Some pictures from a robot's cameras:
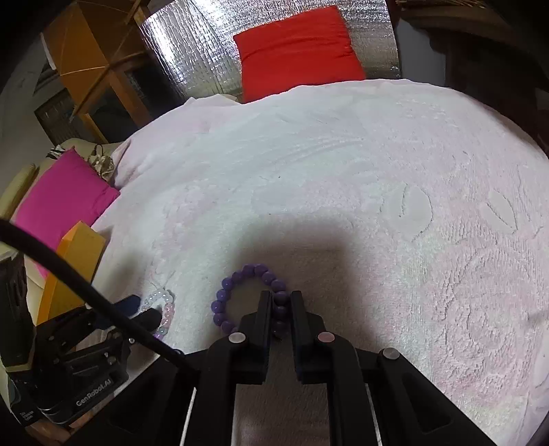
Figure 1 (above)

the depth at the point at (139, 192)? 36.3 cm
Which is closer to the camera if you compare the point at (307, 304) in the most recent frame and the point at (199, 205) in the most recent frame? The point at (307, 304) in the most recent frame
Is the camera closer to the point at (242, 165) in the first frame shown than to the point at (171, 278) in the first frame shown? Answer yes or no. No
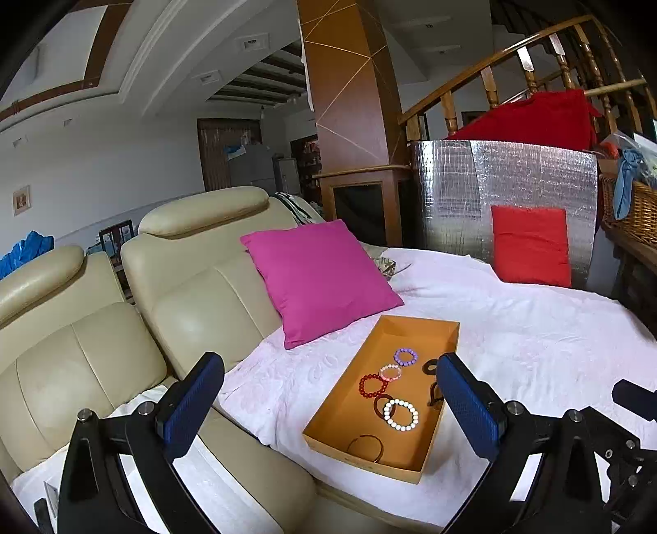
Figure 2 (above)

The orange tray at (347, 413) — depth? 43.6 cm
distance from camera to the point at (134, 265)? 61.6 cm
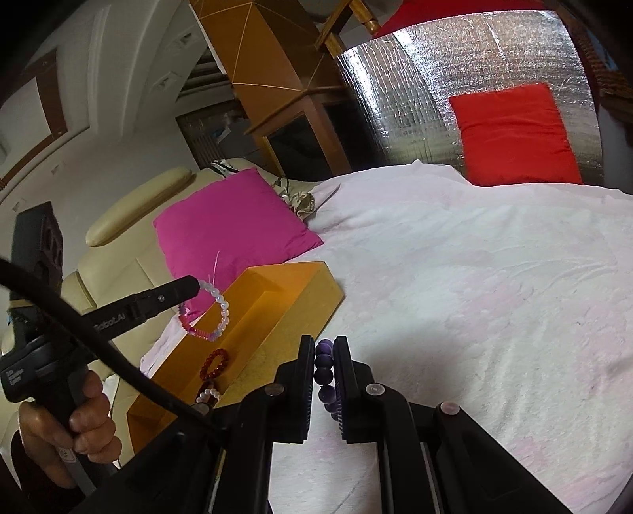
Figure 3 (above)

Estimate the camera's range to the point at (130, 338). 54.7 cm
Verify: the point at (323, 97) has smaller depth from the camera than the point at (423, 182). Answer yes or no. No
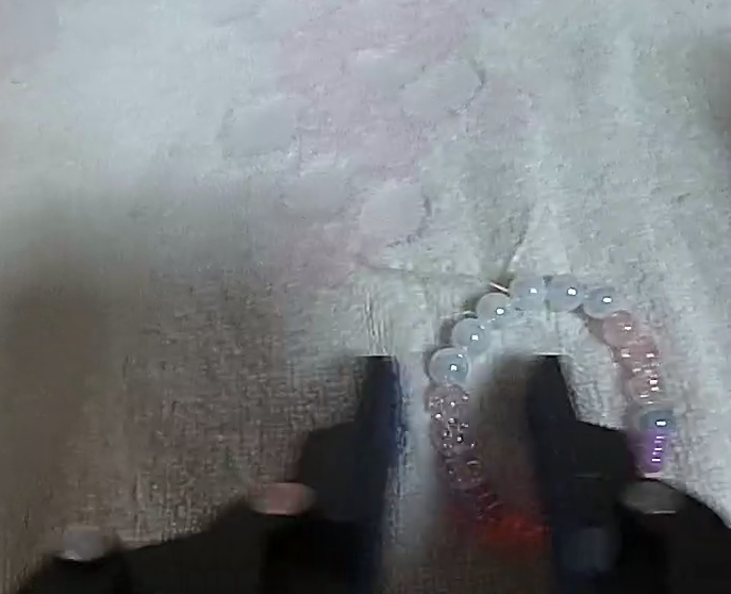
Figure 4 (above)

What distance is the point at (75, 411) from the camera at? 13.7 cm
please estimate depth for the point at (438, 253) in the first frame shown 11.3 cm
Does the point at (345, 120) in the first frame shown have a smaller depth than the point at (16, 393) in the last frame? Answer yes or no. No
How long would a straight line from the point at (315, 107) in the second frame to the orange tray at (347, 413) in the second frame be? 136.4 cm
